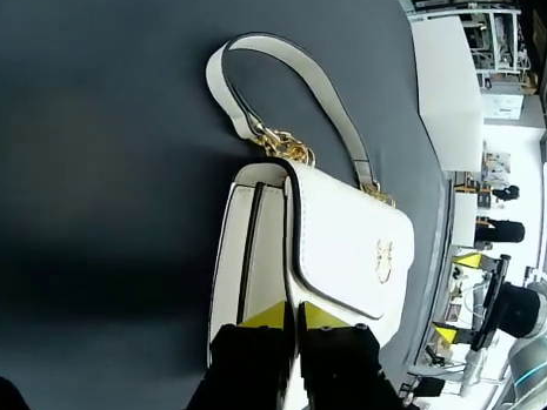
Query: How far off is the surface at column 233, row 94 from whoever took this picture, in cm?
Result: 12.6 centimetres
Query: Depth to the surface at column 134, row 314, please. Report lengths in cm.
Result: 10.6 centimetres
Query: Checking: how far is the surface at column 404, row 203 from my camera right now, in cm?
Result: 38.4 centimetres
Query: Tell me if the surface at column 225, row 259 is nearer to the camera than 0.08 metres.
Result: no
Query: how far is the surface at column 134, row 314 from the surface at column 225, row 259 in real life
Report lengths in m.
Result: 0.061 metres
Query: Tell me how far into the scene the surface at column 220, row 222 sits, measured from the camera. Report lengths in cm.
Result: 14.3 centimetres
